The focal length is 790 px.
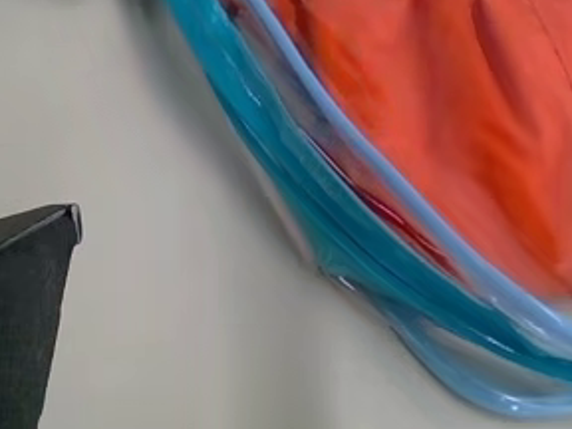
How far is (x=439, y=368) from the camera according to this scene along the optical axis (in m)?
0.189

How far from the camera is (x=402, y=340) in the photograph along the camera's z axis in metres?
0.194

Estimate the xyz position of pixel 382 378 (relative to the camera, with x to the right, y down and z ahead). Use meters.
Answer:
(0.022, 0.038, 0.187)

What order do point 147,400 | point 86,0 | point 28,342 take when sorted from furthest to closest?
point 86,0 → point 147,400 → point 28,342

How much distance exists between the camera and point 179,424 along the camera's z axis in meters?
0.171

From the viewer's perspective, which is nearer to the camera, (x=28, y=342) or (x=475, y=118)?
(x=28, y=342)

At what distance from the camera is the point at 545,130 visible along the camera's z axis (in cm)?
21.0

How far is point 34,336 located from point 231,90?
131mm

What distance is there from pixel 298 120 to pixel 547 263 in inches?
2.70

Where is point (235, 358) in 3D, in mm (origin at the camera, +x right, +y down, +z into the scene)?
(-12, 33, 184)

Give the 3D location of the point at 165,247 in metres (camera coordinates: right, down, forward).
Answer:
(-0.030, 0.008, 0.200)

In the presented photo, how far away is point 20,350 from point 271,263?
0.403 feet

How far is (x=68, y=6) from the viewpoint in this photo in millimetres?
254

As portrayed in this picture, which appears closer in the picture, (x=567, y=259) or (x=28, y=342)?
(x=28, y=342)

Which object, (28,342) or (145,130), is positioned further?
(145,130)

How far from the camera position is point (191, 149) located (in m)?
0.224

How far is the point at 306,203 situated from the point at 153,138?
5.7 centimetres

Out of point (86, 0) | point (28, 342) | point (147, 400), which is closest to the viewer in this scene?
point (28, 342)

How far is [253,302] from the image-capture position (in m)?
0.194

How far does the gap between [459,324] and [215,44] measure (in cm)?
10.0

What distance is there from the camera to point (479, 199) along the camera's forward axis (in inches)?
7.74

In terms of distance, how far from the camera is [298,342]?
0.189m

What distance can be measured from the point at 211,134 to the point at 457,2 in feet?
0.275
